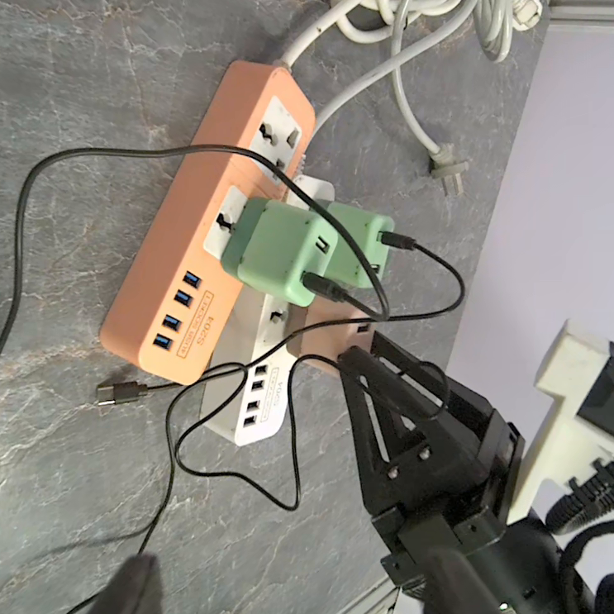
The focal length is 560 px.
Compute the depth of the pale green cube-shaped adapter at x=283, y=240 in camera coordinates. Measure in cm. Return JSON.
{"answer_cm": 26.7}
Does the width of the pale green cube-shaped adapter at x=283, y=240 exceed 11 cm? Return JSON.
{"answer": false}
